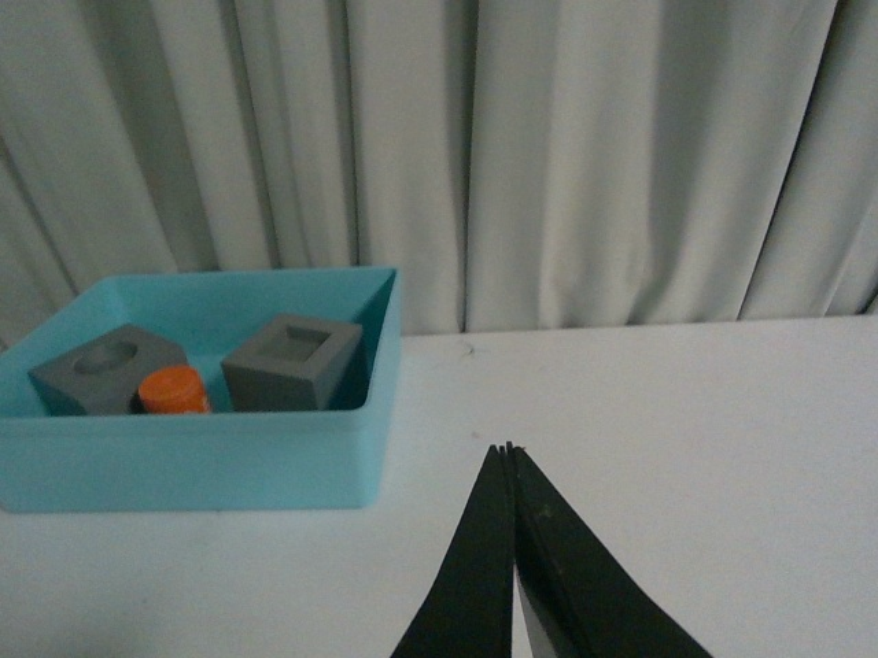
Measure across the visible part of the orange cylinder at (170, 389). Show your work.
Actual size: about 4.9 cm
Edges: (139, 391), (204, 388)
Size in pixels = sqrt((204 - 139)^2 + (391 - 388)^2) = 65 px
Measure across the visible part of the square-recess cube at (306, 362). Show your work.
Actual size: about 11.2 cm
Edges: (222, 362), (356, 362)
Size in pixels = 356 - 222 = 134 px
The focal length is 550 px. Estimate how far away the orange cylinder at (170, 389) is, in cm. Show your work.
Distance from the camera = focal length * actual size / size in pixels = 550 * 4.9 / 65 = 41.5 cm
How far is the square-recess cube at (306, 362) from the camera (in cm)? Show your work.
Distance from the camera = focal length * actual size / size in pixels = 550 * 11.2 / 134 = 46.0 cm
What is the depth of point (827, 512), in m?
0.412
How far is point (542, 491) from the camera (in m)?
0.084
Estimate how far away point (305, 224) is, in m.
0.558
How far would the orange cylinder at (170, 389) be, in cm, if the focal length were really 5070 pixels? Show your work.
Distance from the camera = focal length * actual size / size in pixels = 5070 * 4.9 / 65 = 382.2 cm
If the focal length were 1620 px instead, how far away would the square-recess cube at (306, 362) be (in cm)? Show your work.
Distance from the camera = focal length * actual size / size in pixels = 1620 * 11.2 / 134 = 135.4 cm
